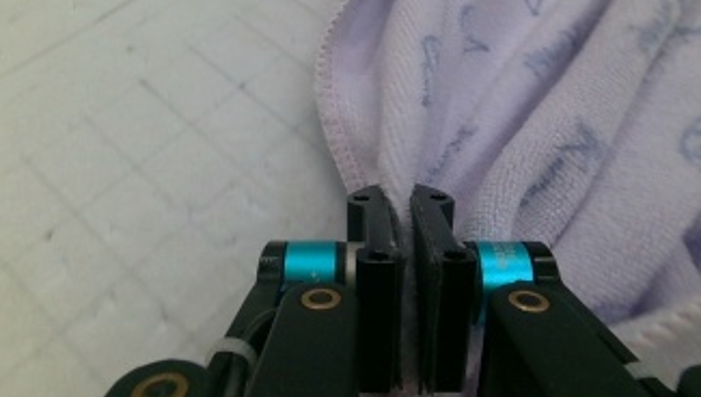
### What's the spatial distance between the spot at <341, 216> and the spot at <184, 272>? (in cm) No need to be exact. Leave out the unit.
4

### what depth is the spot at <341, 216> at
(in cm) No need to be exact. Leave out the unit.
12

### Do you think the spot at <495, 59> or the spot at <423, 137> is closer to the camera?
spot at <423, 137>

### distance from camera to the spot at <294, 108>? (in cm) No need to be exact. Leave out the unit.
14

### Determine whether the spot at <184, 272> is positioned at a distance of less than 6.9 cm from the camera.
no

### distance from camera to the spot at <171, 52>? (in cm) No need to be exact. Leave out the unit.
15

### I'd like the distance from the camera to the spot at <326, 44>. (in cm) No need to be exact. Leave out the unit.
14

